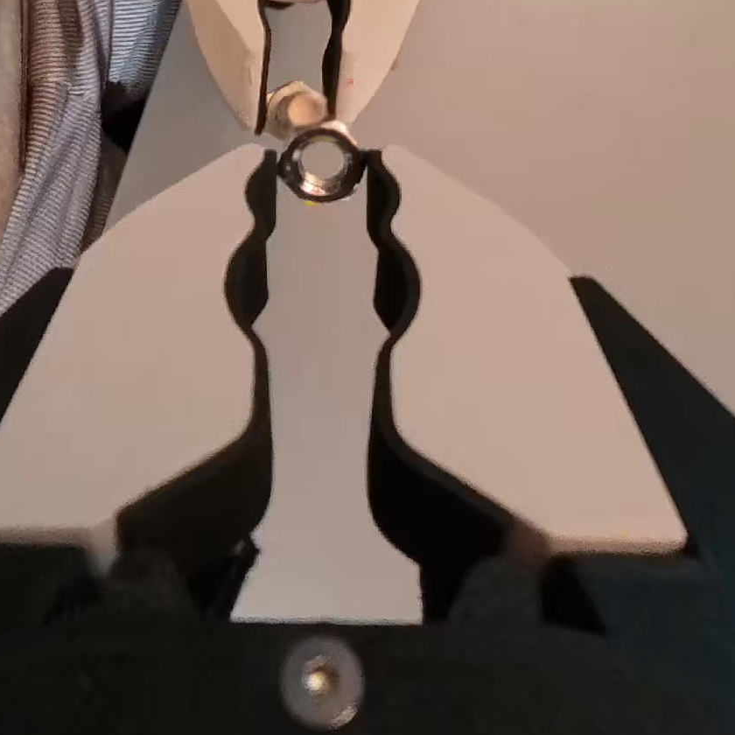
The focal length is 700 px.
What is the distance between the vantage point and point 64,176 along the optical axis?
1.095ft

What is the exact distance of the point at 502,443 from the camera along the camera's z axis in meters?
0.08

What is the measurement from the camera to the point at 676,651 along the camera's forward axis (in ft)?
0.21

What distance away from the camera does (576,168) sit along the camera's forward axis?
349mm

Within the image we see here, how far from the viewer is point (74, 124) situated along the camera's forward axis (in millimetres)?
327
